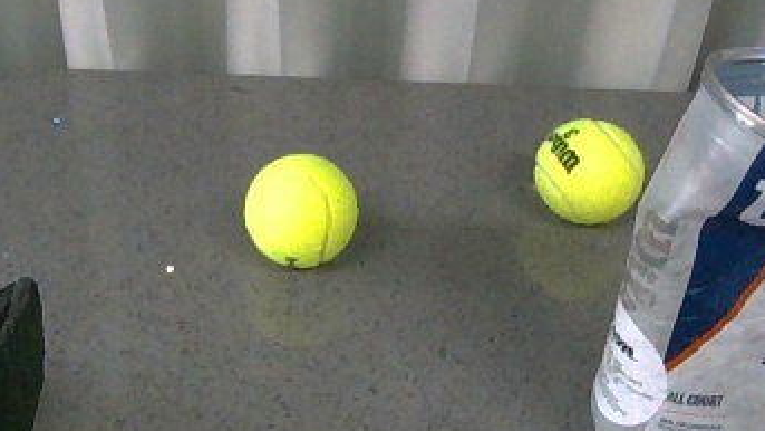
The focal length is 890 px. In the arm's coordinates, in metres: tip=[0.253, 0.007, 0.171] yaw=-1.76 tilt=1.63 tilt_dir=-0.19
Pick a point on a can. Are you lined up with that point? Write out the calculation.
Can: at (743, 278)
Where the gripper would land if lowered straight down: below the picture
Offset right in the picture ≈ 0.158 m
Offset up in the picture ≈ 0.196 m
Picture right, in the arm's axes = (cos(yaw), sin(yaw)) = (cos(-1.76), sin(-1.76)) = (-0.188, -0.982)
Picture up, in the arm's axes = (-sin(yaw), cos(yaw)) = (0.982, -0.188)
Move = offset right × picture right + offset up × picture up = 0.158 × (-0.188, -0.982) + 0.196 × (0.982, -0.188) = (0.163, -0.192) m
Goal = tip + move = (0.253, 0.007) + (0.163, -0.192) = (0.416, -0.185) m
Length of the move = √(0.163² + (-0.192)²) = 0.252 m
Lined up (within 0.02 m)? 0.252 ≥ 0.02, so no
